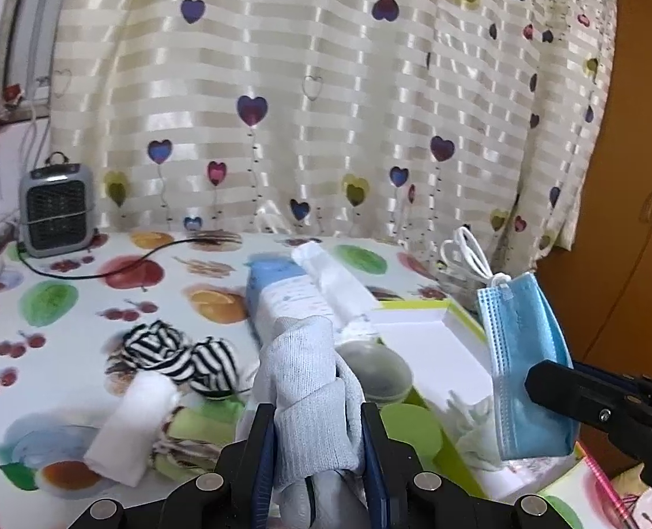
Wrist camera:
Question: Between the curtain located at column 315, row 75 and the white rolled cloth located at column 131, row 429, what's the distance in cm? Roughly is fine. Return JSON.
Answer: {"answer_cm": 65}

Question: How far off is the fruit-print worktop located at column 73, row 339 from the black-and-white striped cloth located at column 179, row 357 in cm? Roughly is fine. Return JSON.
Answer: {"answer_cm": 15}

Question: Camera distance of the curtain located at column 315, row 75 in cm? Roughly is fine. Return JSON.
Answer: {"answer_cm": 62}

